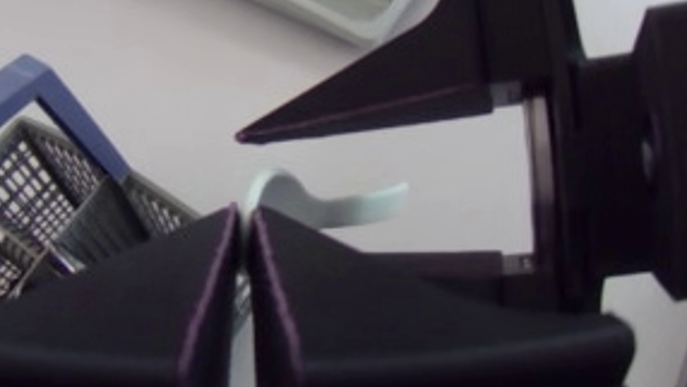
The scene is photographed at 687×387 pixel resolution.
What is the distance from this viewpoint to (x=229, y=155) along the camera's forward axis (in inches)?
15.68

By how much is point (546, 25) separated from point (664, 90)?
52 millimetres

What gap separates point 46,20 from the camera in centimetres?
46.0

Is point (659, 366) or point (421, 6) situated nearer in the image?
point (659, 366)

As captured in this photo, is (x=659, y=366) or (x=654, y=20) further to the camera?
(x=659, y=366)

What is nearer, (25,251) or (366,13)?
(25,251)

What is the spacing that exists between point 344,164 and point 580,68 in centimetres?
29.1

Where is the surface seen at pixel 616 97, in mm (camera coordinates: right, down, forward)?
(60, -18, 107)

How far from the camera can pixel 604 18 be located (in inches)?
19.15

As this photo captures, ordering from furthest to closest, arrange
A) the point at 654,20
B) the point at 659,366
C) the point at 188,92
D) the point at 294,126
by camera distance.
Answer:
the point at 188,92, the point at 659,366, the point at 294,126, the point at 654,20

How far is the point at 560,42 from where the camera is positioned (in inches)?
4.55

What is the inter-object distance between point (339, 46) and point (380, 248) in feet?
0.603

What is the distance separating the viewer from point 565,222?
11.7cm

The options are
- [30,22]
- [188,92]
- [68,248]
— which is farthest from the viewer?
[30,22]

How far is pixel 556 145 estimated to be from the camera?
0.124m

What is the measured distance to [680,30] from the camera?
0.222ft

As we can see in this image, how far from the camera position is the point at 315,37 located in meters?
0.456

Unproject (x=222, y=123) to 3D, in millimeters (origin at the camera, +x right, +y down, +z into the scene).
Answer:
(-94, -53, 411)

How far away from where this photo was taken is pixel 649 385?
0.324 m

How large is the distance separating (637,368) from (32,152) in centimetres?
42.0

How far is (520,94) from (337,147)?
0.907 ft

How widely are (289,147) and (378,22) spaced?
12.6 centimetres

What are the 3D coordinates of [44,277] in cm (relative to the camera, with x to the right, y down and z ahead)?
(-14.0, 4.6, 23.2)
